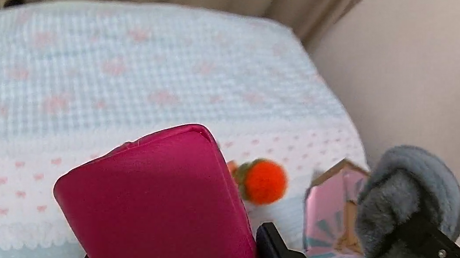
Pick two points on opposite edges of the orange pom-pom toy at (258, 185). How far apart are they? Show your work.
Physical size ≈ 8.2 cm
Opposite edges: (256, 159), (261, 205)
Apparent size = √((261 − 256)² + (205 − 159)²) = 46 px
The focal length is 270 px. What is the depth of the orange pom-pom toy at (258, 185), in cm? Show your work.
Depth = focal length × physical size ÷ apparent size = 270 × 8.2 ÷ 46 = 48.1 cm
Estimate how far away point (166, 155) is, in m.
0.086
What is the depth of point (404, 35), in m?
0.570
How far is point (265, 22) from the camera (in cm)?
73.7
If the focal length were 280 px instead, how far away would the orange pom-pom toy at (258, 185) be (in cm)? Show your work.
Depth = focal length × physical size ÷ apparent size = 280 × 8.2 ÷ 46 = 49.9 cm
